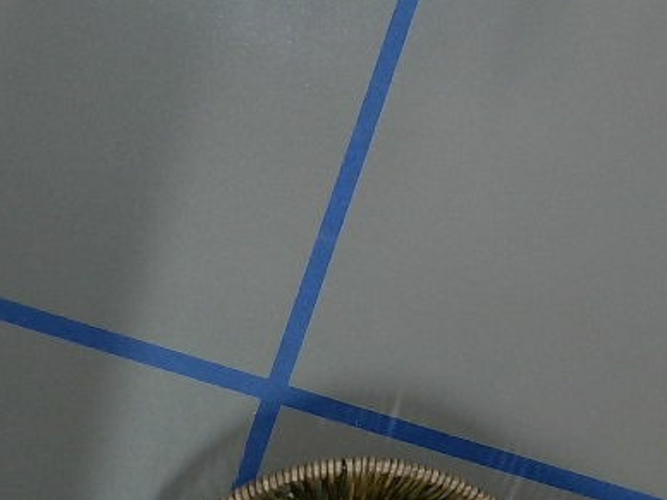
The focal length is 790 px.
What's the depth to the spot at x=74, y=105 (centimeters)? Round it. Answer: 37
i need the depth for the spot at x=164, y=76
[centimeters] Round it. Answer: 37
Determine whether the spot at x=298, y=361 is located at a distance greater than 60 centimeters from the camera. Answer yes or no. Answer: No.
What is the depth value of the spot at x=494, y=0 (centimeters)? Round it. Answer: 39
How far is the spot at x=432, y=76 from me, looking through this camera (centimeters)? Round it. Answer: 39
